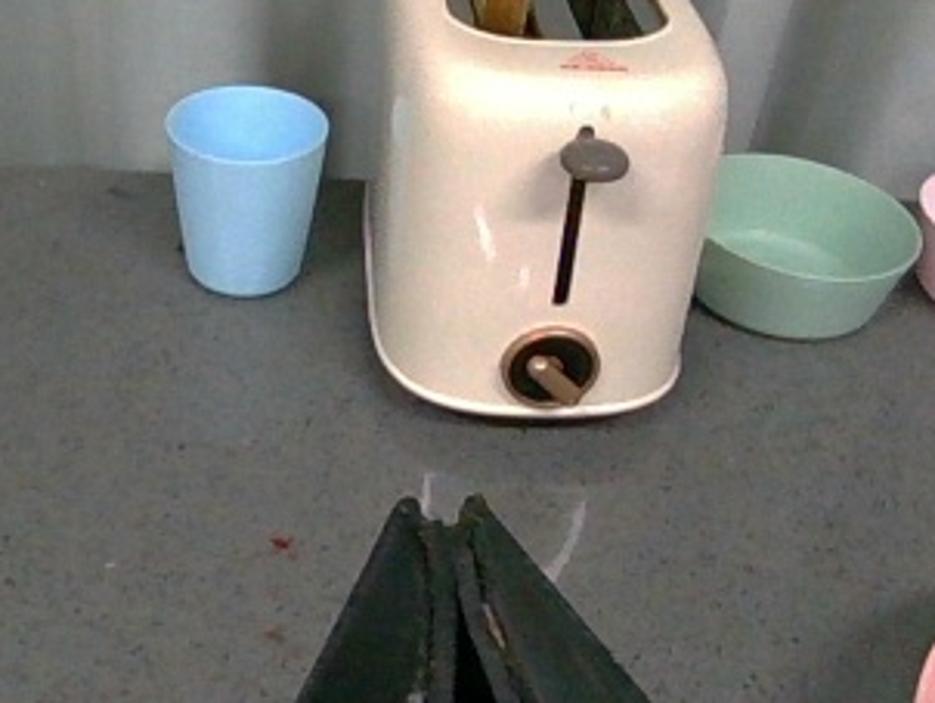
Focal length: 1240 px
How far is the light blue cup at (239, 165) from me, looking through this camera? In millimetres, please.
Approximately 569 mm.
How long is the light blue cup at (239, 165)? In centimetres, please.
Roughly 10.6 cm at its longest.
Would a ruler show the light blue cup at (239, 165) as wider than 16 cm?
nope
